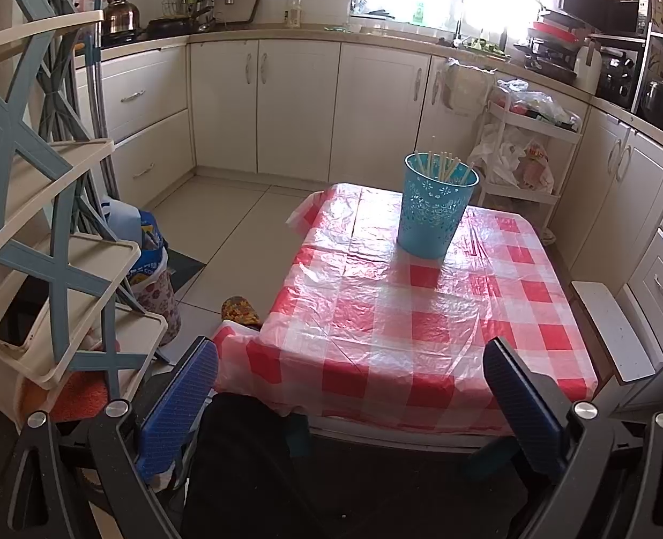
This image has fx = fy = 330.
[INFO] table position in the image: <405, 327>
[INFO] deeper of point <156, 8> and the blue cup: point <156, 8>
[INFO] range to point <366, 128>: 134.8 cm
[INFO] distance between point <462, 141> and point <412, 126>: 23.1 cm
